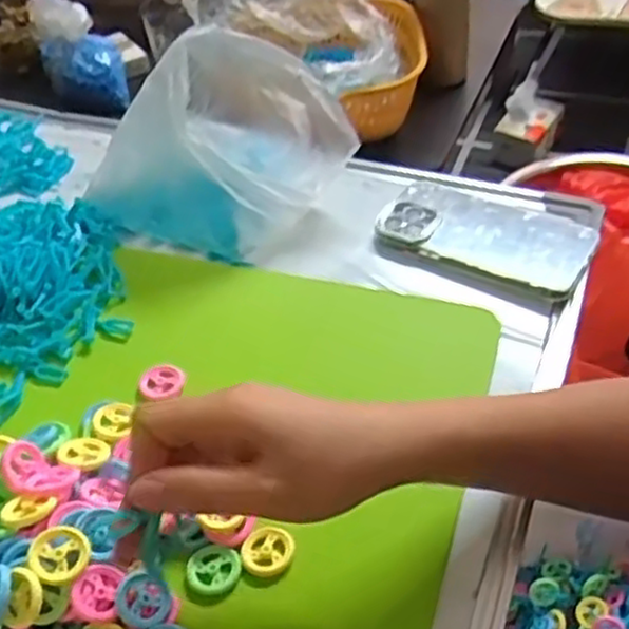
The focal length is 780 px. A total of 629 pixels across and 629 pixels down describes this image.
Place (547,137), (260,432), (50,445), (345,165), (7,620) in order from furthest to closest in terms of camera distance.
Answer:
(547,137)
(345,165)
(50,445)
(7,620)
(260,432)

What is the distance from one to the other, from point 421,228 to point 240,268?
143 millimetres

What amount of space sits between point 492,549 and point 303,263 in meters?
0.27

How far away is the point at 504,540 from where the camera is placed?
41.8 cm

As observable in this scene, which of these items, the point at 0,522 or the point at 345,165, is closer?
the point at 0,522

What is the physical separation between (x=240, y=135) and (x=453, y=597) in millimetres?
411

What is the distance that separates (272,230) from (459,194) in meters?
0.15

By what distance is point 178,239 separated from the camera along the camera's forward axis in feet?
2.04

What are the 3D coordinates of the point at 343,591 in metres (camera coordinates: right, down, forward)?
(0.016, 0.148, 0.404)

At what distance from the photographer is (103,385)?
21.19 inches

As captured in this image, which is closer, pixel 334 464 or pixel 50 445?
pixel 334 464

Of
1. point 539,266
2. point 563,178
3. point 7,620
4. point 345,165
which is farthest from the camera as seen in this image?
point 563,178

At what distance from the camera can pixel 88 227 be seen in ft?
2.04

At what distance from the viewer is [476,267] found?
58.1 cm

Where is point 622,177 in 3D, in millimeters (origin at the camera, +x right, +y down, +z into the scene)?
(483, -212, 1215)

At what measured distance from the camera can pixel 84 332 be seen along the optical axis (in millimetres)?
561

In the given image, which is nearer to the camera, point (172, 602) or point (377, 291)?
point (172, 602)

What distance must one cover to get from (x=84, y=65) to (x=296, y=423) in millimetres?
732

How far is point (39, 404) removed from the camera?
52.6cm

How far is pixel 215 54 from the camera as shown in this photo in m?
0.59

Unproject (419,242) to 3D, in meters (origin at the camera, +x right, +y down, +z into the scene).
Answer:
(0.082, -0.054, 0.603)

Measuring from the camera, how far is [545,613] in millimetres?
717

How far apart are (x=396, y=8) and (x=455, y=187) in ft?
1.19
